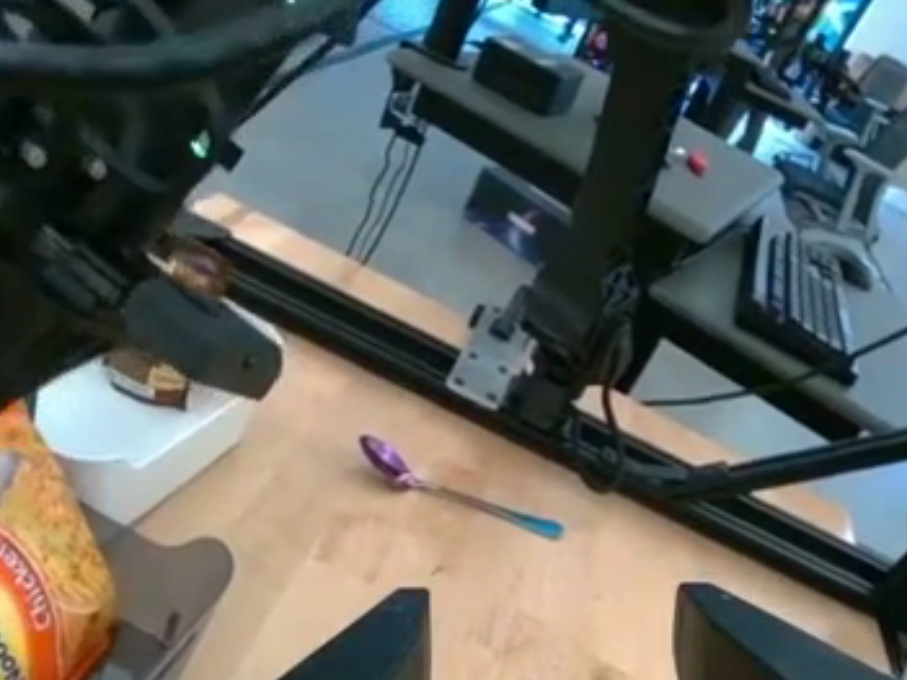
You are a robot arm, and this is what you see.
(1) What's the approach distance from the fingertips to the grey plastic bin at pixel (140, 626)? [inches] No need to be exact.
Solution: 11
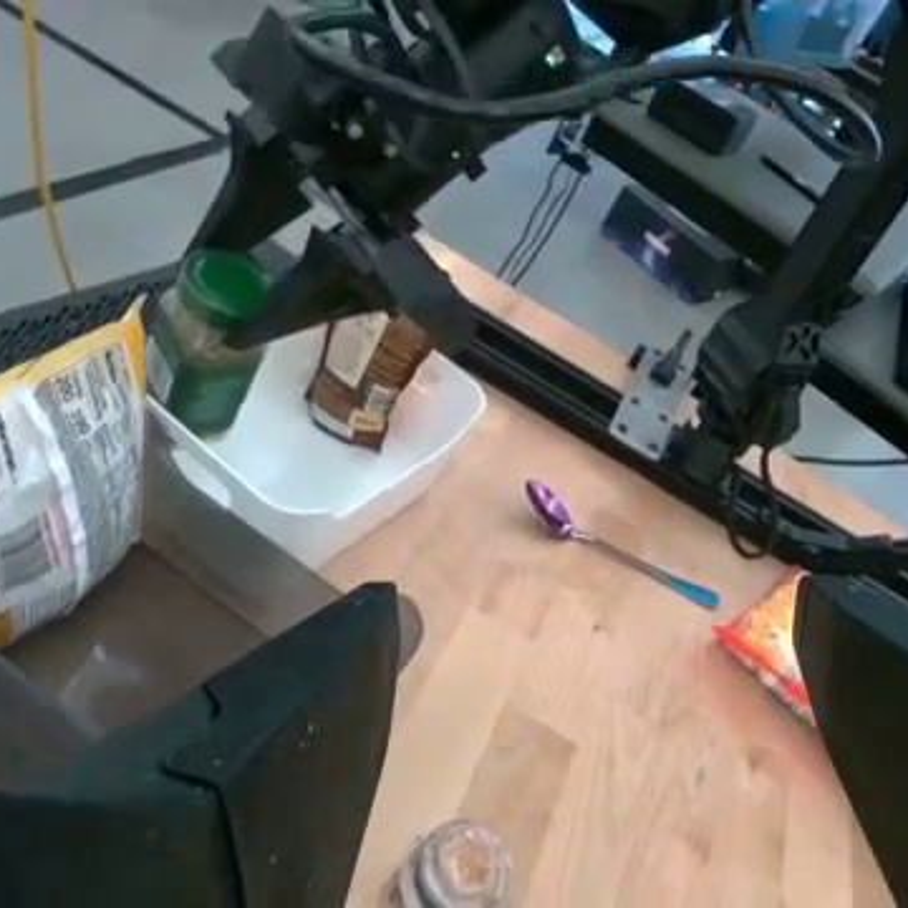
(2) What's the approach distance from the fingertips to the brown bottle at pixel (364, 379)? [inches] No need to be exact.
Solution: 17
